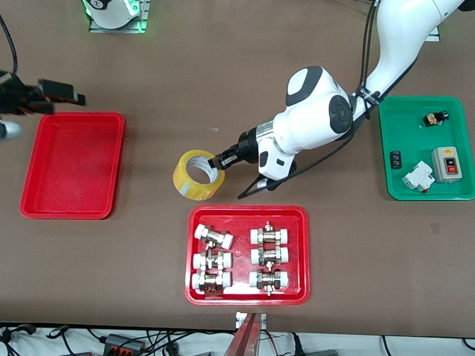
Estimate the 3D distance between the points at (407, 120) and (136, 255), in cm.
91.8
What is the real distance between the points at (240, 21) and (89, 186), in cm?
73.7
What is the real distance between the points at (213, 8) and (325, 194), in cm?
76.0
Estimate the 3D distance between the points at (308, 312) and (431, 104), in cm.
74.3
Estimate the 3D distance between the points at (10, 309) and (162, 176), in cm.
52.9
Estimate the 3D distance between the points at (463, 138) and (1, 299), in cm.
140.8
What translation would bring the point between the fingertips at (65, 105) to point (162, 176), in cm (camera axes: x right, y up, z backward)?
9.9, -16.6, -36.2
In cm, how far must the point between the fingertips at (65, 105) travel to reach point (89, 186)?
41.8
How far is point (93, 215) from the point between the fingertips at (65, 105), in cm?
42.1
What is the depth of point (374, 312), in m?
0.977
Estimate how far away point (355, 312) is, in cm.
97.3
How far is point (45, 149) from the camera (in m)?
1.125
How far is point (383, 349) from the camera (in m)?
0.949
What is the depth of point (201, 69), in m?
1.219
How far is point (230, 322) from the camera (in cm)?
96.7
